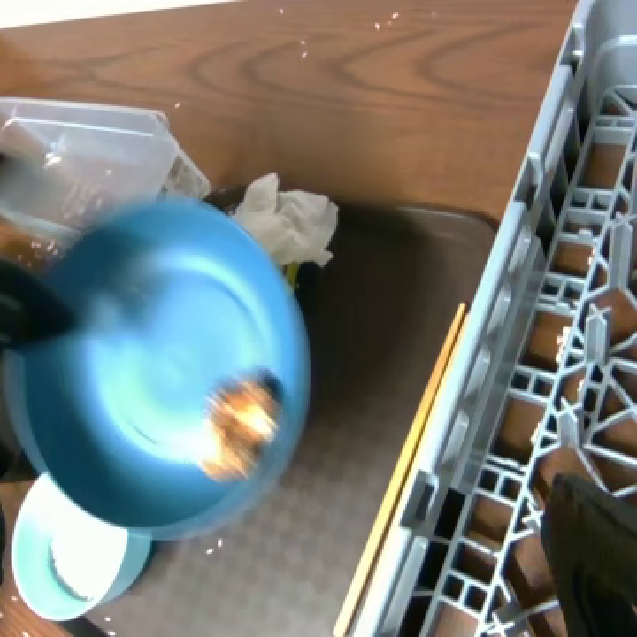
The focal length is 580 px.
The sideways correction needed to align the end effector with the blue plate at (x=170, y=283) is 7.5 centimetres left.
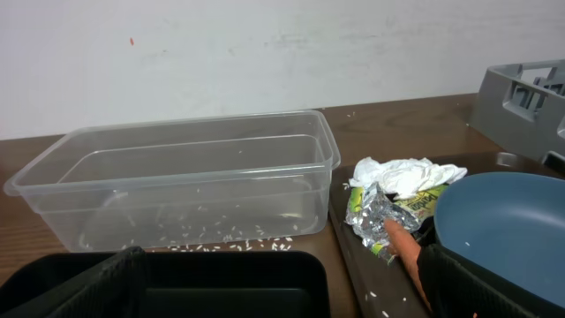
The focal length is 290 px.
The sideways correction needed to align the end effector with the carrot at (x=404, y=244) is 11.5 centimetres right.
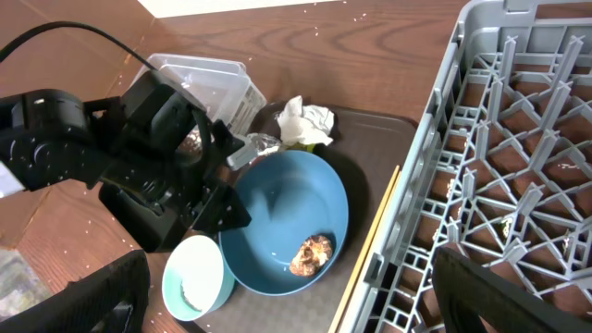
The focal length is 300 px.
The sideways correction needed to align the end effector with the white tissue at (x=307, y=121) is 2.0 centimetres right.
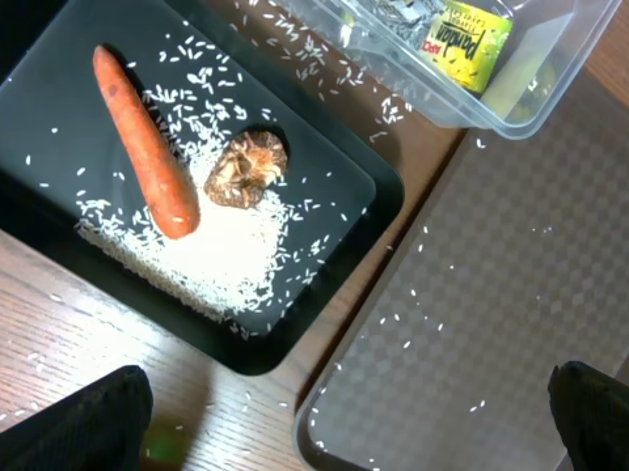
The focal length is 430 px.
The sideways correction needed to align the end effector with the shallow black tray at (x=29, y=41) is 21.0 centimetres left.
